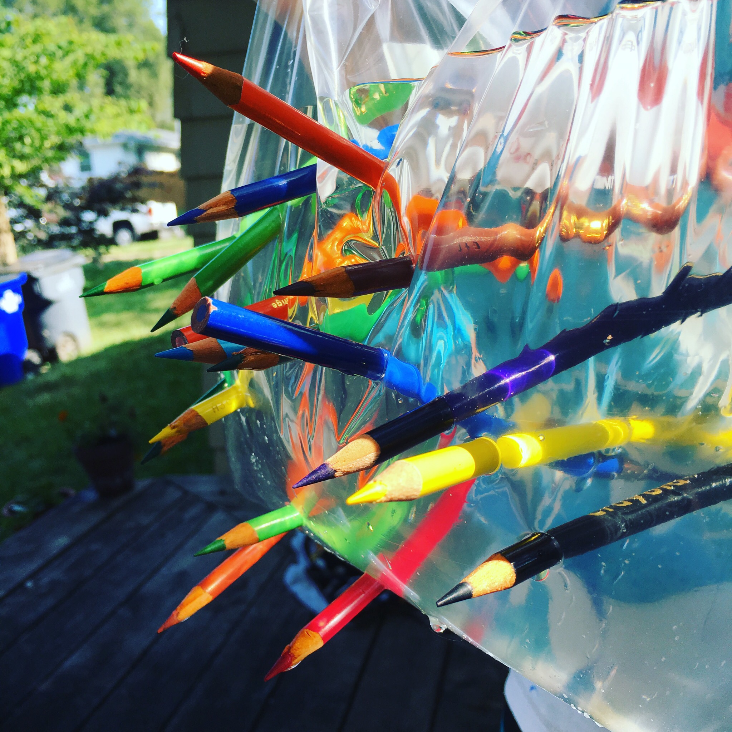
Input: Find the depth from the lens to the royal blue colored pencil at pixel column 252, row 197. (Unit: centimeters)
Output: 24.6 cm
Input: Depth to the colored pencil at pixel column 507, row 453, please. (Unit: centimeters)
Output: 20.0 cm
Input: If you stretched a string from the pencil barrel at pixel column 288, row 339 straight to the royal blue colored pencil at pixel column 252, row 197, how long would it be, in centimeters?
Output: 6.1 cm
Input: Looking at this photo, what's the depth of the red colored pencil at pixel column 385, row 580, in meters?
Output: 0.253 m
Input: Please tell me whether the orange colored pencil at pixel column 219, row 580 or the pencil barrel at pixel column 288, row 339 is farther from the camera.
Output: the orange colored pencil
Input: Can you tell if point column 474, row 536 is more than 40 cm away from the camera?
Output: no
